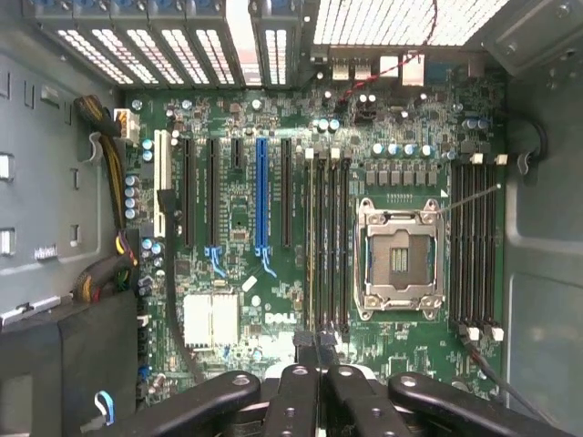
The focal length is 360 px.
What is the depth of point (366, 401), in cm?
8.8
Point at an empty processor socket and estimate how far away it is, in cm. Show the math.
Pixel: (401, 259)
Edges: (398, 210), (398, 309)
Size in the image = 309 - 210 = 99 px
Physical size ~ 8.4 cm
Distance from the camera = focal length * physical size / size in the image = 360 * 8.4 / 99 = 30.5 cm
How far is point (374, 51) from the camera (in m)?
0.276
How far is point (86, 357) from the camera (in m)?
0.212
